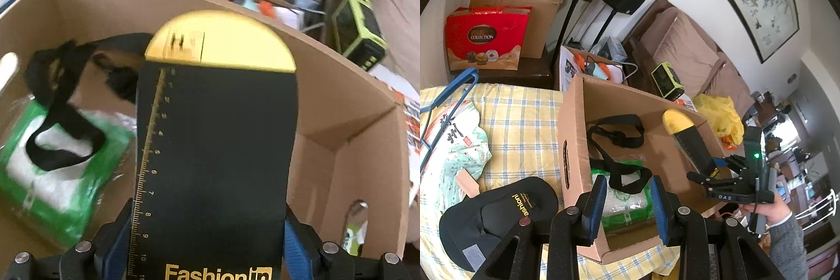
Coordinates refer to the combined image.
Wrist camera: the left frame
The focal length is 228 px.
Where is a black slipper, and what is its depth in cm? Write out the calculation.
Location: (216, 174)
Edges: (136, 185), (286, 195)
Size in pixels = √((286 - 136)² + (195 - 185)²) = 150 px
Physical size ≈ 7.2 cm
Distance from the camera = focal length · physical size / size in pixels = 228 · 7.2 / 150 = 10.9 cm
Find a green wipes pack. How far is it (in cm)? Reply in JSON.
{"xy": [39, 181], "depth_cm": 16.9}
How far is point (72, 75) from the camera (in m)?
0.222
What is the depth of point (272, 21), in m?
0.150
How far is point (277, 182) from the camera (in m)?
0.105
